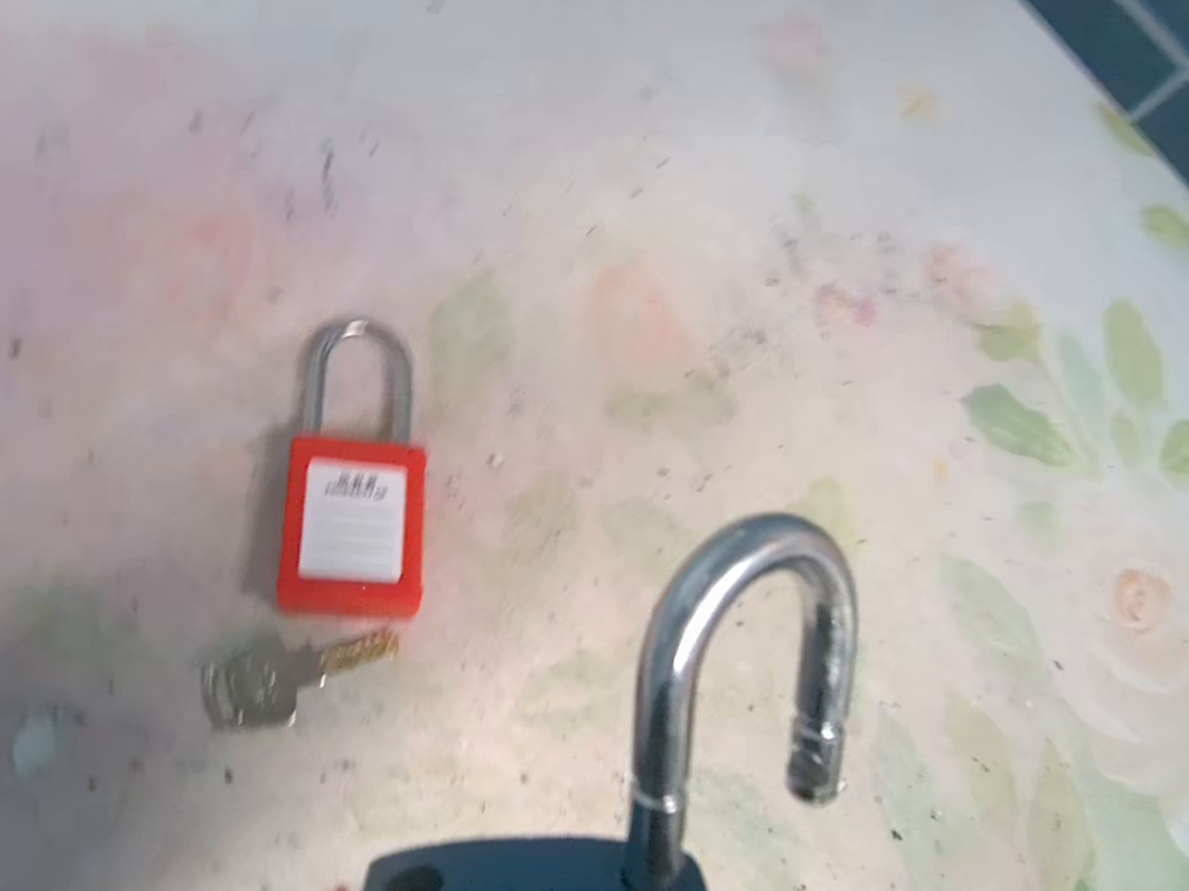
Stitching this image onto the left end of a panorama, would the red padlock sit nearer the stitch line than the far edge?
Answer:
No.
Which side of the red padlock would you tap to send it toward the middle of the picture, right or left?
Answer:
Left.
